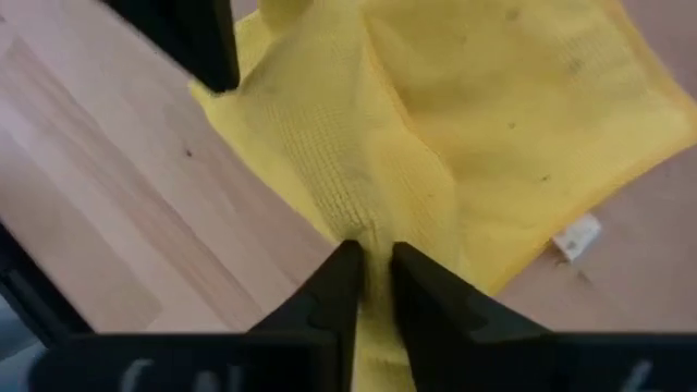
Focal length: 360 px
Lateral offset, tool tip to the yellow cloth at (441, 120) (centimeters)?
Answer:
3 cm right.
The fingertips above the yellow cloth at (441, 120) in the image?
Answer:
No.
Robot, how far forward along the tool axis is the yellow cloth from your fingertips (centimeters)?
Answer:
About 8 cm.
